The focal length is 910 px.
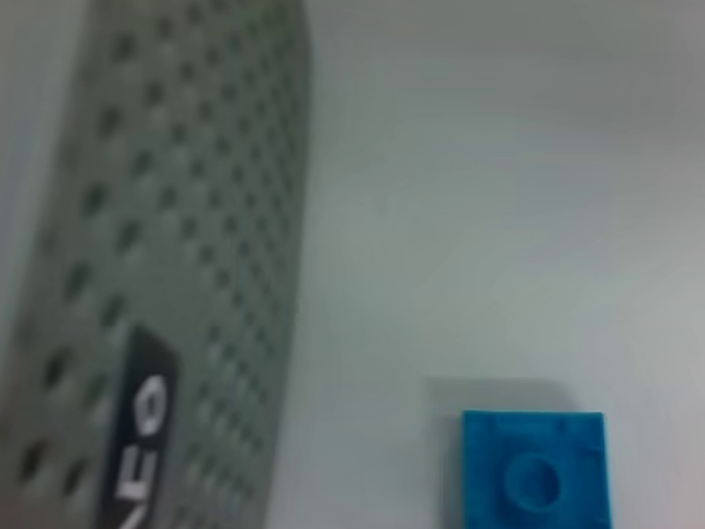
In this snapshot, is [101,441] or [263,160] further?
[263,160]

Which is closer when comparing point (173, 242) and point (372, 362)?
point (173, 242)

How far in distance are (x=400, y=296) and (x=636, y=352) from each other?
5.9 centimetres

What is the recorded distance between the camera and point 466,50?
263 mm

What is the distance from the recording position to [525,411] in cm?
22.3

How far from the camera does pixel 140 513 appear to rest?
124mm

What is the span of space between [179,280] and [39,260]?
0.044m

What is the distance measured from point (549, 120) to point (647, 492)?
0.328 feet

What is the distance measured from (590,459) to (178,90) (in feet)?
0.425

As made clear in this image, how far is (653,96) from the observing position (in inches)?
9.90

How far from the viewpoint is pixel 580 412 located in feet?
0.693

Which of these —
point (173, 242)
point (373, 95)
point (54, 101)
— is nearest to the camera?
point (54, 101)

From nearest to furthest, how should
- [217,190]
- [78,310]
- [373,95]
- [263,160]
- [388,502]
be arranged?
[78,310] → [217,190] → [263,160] → [388,502] → [373,95]

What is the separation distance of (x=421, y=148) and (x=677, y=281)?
74 mm

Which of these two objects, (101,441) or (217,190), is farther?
(217,190)

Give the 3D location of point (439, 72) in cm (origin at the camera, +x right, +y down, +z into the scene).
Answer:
(2.4, -5.3, 26.1)

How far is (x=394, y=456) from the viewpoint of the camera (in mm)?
222

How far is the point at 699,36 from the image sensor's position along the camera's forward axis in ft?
0.843

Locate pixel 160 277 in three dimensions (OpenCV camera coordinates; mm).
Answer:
(-27, 2, 126)

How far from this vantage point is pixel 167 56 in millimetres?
126

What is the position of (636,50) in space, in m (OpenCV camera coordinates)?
(0.077, -0.058, 0.257)

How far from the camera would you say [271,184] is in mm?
193

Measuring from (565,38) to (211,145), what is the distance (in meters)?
0.146
